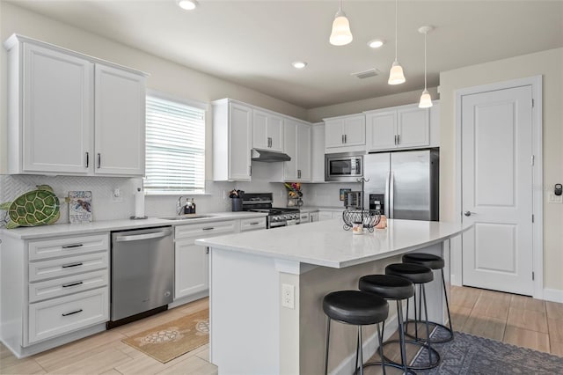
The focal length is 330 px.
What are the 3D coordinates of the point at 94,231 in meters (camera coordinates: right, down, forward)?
(-1.54, 0.36, 2.70)

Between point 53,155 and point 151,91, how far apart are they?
55.0 inches

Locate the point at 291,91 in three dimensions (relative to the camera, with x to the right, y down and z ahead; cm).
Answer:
(16, -155, 527)

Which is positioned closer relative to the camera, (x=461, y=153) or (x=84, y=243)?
(x=84, y=243)

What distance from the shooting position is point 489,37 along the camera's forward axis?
3367 millimetres

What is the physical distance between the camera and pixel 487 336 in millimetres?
2754

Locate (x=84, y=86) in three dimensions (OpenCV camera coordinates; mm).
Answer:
(-1732, -887, 2893)

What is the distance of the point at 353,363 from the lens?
2184 mm

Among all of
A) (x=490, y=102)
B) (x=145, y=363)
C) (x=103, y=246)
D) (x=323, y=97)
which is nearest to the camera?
(x=145, y=363)

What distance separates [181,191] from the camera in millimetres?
4125

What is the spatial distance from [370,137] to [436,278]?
2.72 m

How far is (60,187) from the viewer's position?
3014mm

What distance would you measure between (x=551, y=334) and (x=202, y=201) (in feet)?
12.6

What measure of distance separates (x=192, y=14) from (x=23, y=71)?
1.42 metres

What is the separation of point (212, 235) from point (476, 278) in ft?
10.8

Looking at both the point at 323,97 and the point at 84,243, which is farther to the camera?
the point at 323,97

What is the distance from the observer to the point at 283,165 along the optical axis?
543 cm

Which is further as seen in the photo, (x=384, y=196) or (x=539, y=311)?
(x=384, y=196)

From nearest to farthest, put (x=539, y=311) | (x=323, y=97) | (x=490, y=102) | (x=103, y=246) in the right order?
(x=103, y=246) < (x=539, y=311) < (x=490, y=102) < (x=323, y=97)

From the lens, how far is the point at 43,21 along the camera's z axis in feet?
9.70

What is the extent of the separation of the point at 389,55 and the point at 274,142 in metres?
2.06

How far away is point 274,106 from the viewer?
5676mm

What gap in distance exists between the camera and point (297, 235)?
2291 millimetres
